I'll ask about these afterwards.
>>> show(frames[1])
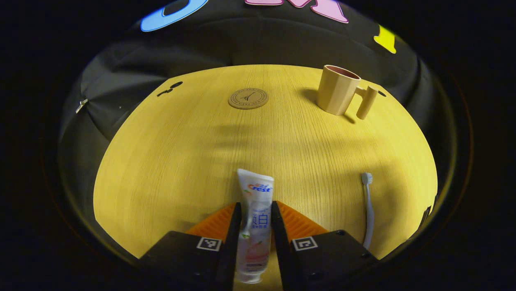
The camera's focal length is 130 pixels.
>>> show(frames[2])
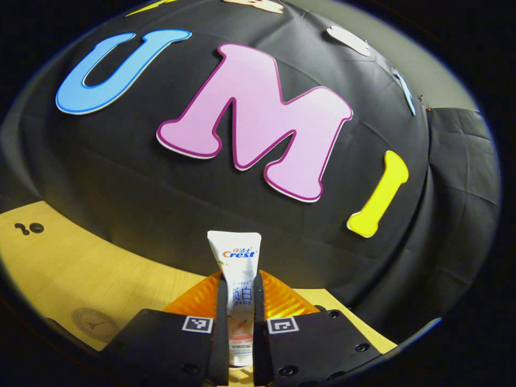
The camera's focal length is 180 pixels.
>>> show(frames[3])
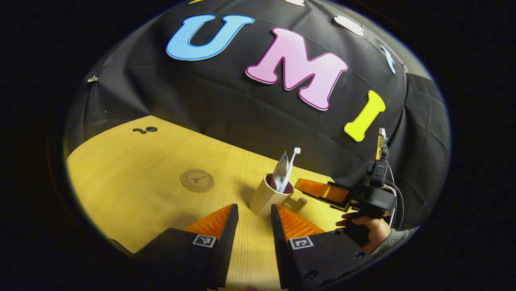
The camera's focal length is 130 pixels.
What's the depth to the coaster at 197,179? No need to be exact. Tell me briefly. Maybe 306mm.
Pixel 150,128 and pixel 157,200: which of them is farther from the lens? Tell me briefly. Pixel 150,128.
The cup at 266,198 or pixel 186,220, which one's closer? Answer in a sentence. That would be pixel 186,220.
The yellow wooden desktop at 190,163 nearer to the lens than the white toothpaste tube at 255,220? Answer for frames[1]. No
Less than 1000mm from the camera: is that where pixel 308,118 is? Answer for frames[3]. Yes
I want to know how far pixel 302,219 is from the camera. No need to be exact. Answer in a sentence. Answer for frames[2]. The camera is 380mm from pixel 302,219.
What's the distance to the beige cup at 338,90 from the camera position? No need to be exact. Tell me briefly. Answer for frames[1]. 194mm from the camera.
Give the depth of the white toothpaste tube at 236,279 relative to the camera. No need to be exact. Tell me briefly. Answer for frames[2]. Around 112mm.
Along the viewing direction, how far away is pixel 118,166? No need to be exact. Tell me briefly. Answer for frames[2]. 250mm from the camera.
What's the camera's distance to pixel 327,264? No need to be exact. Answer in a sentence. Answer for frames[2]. The depth is 471mm.
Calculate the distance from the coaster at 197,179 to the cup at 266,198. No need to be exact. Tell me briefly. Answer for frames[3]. Estimated: 187mm.
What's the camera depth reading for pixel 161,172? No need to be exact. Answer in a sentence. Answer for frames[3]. That's 260mm.
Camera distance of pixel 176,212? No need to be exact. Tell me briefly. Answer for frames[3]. Roughly 190mm from the viewpoint.
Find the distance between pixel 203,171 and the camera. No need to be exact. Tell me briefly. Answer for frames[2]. 295mm from the camera.
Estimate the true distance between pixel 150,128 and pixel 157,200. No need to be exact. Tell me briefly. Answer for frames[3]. Somewhere around 375mm.
